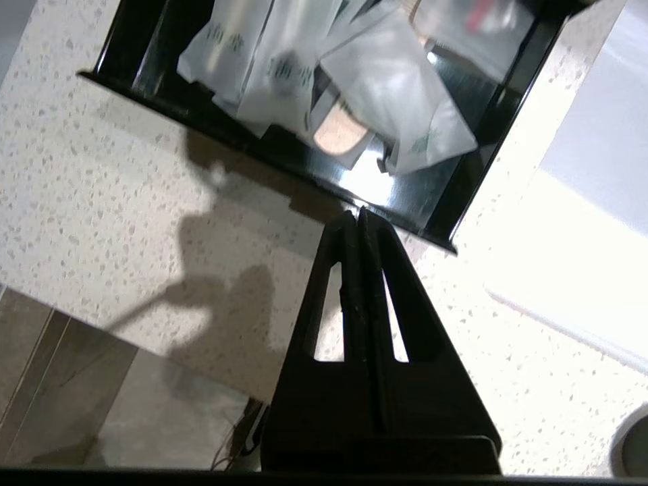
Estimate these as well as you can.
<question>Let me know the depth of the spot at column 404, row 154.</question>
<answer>about 234 mm</answer>
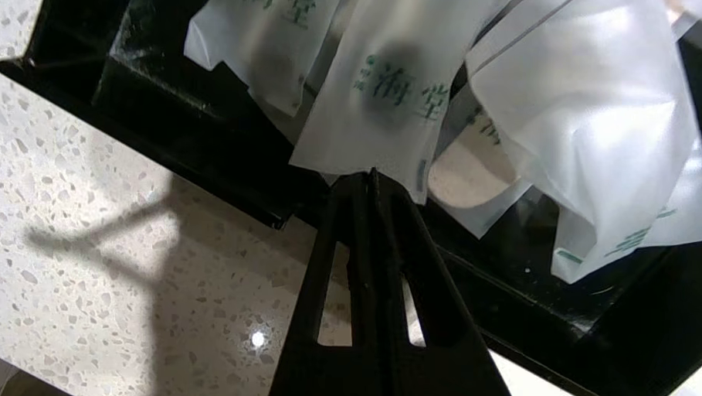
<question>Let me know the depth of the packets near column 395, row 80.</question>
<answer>about 131 mm</answer>
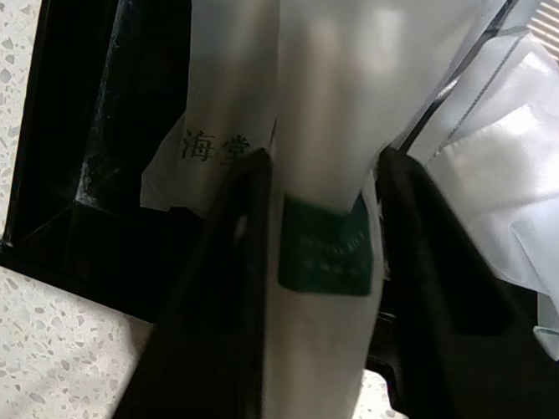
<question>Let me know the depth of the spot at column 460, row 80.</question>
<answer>about 145 mm</answer>
